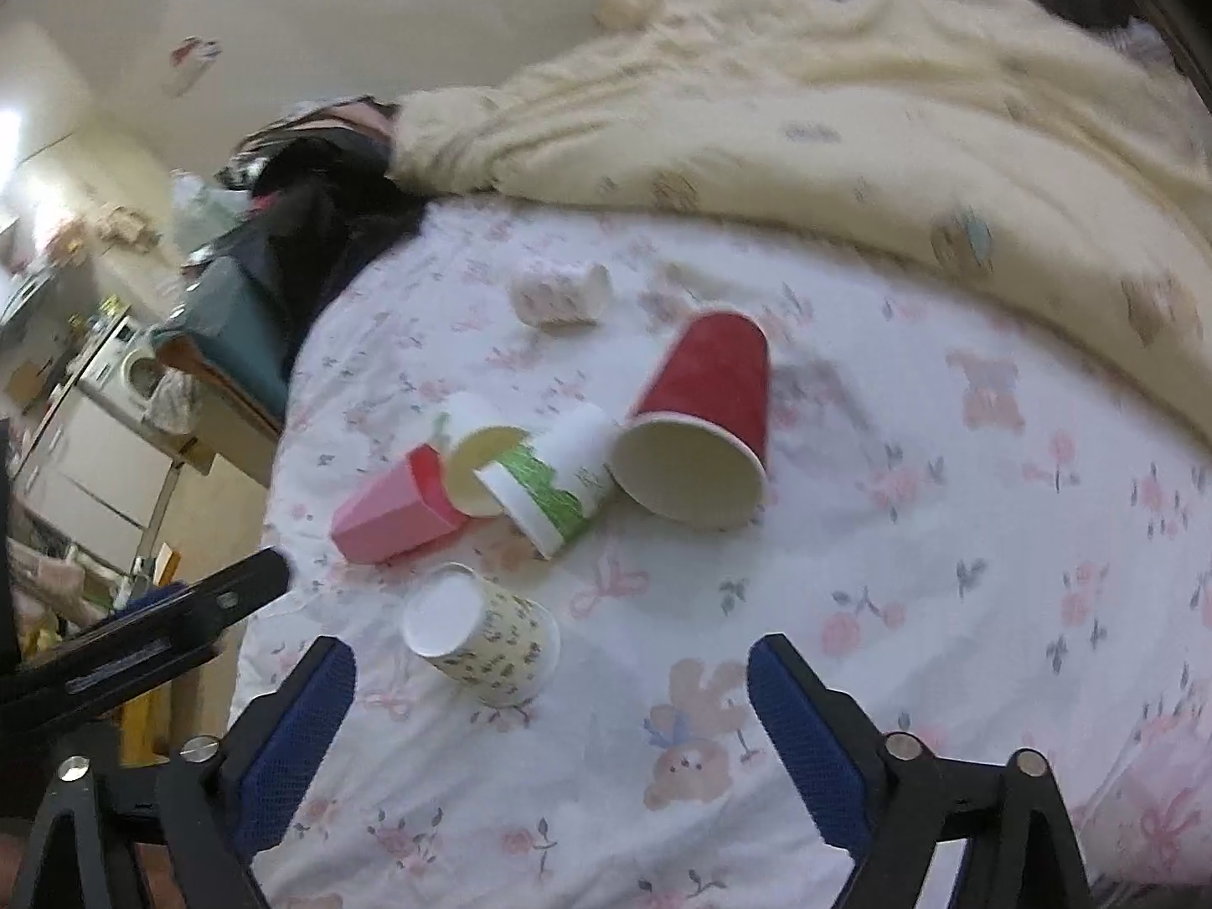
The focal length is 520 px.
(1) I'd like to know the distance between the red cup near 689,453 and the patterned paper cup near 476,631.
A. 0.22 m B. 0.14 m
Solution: B
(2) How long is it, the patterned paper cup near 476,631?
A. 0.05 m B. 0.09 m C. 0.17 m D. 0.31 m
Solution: B
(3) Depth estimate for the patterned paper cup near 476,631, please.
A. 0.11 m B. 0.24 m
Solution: B
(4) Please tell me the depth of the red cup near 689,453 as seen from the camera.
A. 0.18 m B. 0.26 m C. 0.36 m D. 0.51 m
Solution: B
